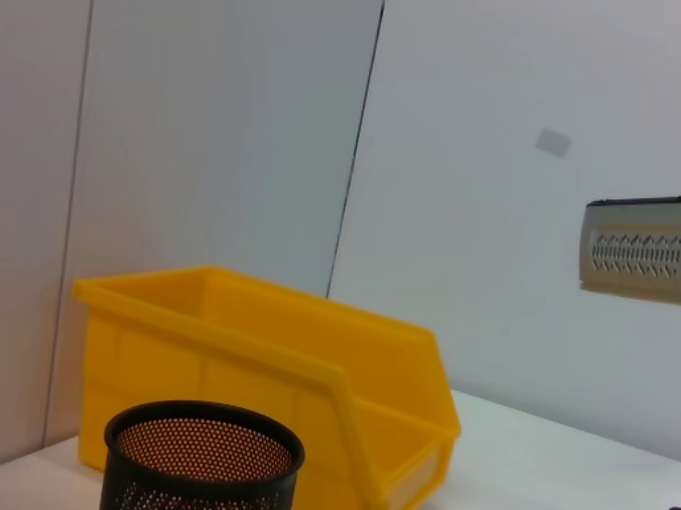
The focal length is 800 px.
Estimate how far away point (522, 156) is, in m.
0.775
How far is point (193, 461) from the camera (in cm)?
37.4
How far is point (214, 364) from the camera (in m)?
0.445
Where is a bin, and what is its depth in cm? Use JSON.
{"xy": [155, 340], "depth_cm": 46.0}
